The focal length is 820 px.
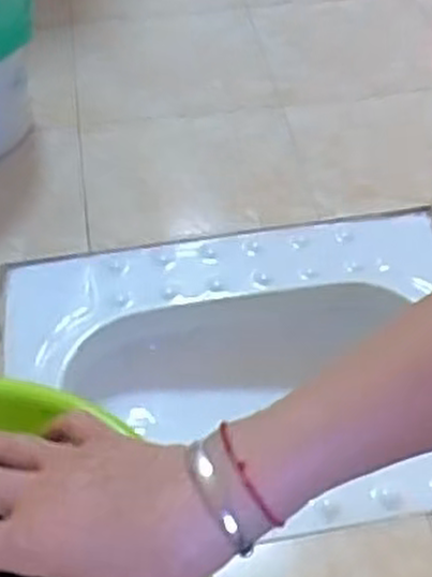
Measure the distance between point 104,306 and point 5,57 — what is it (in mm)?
319

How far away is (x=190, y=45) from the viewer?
136.7cm

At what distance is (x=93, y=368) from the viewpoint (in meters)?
0.98

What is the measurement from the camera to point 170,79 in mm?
1328

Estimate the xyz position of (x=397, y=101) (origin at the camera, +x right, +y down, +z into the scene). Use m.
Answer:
(0.274, -0.282, 1.231)

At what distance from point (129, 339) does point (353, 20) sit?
30.82 inches

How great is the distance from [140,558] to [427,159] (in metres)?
0.93

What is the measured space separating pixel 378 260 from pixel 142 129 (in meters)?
0.40

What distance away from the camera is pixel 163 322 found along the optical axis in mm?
983

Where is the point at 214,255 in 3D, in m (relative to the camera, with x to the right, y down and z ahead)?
(-0.001, -0.040, 1.033)

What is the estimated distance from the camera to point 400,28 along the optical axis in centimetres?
137.4

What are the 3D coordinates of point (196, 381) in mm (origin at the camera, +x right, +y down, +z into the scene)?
(-23, 114, 1002)

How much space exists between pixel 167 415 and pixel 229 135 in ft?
1.41

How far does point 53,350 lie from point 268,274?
0.27 meters

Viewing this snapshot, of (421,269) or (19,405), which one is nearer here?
(19,405)

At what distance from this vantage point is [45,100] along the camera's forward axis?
1259 mm

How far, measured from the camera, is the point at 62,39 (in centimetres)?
131.6

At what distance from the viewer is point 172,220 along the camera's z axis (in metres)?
1.07

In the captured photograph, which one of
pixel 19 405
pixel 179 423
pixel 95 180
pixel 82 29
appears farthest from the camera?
pixel 82 29

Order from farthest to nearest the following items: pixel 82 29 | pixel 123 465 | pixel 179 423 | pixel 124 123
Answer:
1. pixel 82 29
2. pixel 124 123
3. pixel 179 423
4. pixel 123 465

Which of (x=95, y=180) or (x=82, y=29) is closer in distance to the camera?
(x=95, y=180)

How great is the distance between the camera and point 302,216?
1.10 meters
